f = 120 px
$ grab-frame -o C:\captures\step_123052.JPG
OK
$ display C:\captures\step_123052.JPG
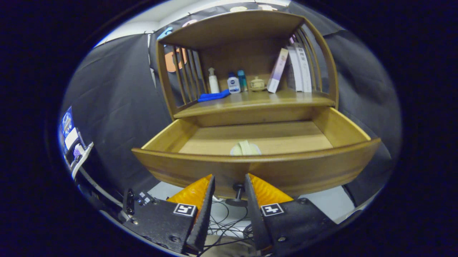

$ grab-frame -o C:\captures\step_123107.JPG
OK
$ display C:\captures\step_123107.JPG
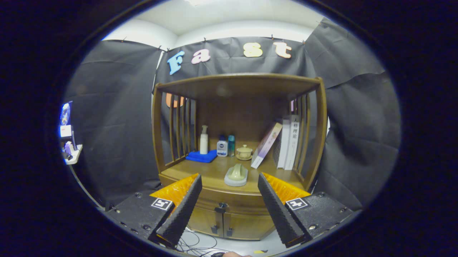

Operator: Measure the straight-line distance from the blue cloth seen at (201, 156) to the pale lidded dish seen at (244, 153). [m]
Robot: 0.220
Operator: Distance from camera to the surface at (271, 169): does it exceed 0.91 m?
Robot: nope
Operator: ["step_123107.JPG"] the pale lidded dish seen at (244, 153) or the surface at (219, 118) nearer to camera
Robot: pale lidded dish seen at (244, 153)
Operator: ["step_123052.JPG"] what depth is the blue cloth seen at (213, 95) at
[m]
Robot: 0.533
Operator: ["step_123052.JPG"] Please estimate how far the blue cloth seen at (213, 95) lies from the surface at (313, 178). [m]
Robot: 0.535
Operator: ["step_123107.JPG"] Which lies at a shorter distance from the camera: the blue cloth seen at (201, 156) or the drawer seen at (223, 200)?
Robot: drawer
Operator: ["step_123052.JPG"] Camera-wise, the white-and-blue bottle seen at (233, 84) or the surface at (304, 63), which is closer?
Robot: surface at (304, 63)
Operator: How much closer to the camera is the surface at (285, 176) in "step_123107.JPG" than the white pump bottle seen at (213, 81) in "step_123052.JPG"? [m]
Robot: 0.198
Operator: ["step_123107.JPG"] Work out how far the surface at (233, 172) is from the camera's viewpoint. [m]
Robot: 0.363
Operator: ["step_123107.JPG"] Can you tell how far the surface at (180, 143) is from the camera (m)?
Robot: 0.548
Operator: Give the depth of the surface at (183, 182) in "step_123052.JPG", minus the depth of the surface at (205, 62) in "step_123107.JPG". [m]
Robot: -0.758
